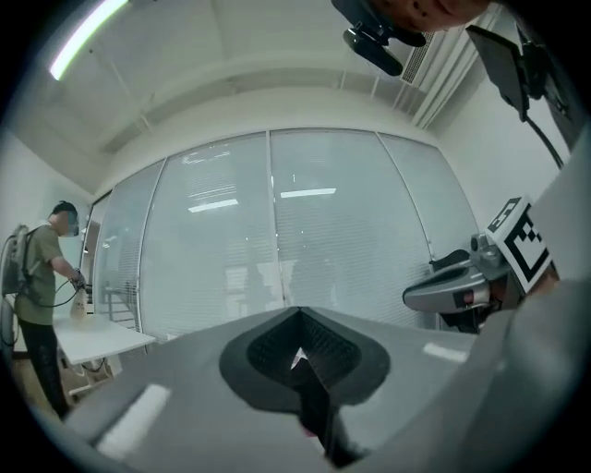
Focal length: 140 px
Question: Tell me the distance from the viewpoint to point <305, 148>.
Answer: 1005 millimetres

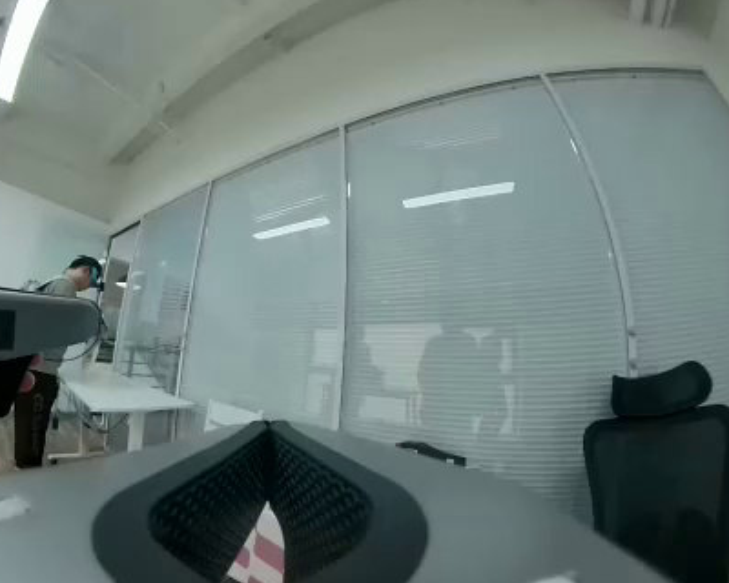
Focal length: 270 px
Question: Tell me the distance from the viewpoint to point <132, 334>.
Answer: 1716 millimetres

